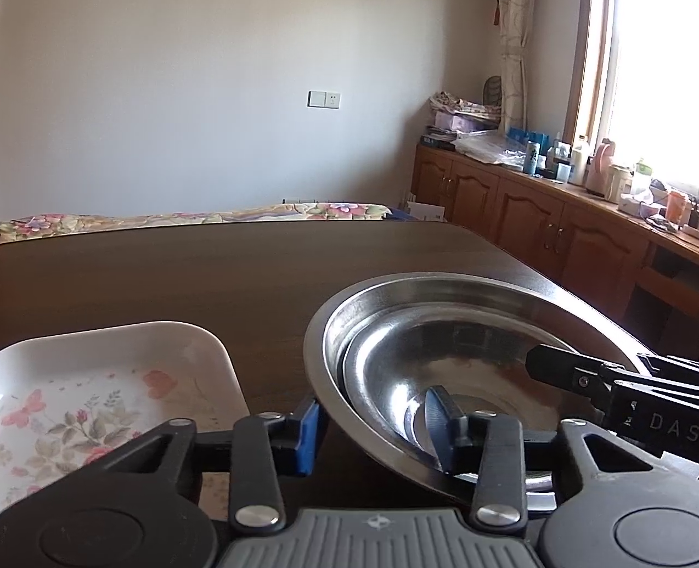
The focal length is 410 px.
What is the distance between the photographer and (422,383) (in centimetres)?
20.1

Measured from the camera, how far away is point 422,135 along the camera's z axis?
2265 mm

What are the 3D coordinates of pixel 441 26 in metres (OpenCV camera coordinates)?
(0.500, -1.503, 1.991)

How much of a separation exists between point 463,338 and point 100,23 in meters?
2.207

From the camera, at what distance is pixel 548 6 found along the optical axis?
160.0 cm

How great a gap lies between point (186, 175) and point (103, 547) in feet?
7.017

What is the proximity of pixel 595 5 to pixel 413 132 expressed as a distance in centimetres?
127.6

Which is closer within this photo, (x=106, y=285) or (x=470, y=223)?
(x=106, y=285)

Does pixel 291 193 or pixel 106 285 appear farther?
pixel 291 193

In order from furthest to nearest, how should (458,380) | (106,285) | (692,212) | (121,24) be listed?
(121,24) > (692,212) > (106,285) > (458,380)

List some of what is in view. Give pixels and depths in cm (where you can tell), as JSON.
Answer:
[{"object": "smaller steel bowl", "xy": [432, 360], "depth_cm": 21.0}, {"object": "square dish", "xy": [102, 360], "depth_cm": 19.1}, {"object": "larger steel bowl", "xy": [377, 294], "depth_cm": 20.6}, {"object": "bed", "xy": [185, 215]}, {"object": "table", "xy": [157, 273], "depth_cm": 34.3}]

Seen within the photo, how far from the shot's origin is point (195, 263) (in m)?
0.367

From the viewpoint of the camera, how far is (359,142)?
2.172 meters

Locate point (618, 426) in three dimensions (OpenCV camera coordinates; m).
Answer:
(0.109, 0.058, 0.134)

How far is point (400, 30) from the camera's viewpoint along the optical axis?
6.385 feet

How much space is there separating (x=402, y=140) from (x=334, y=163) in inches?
16.60

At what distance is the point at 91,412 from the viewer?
0.541 ft

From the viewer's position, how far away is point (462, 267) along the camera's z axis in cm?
42.9
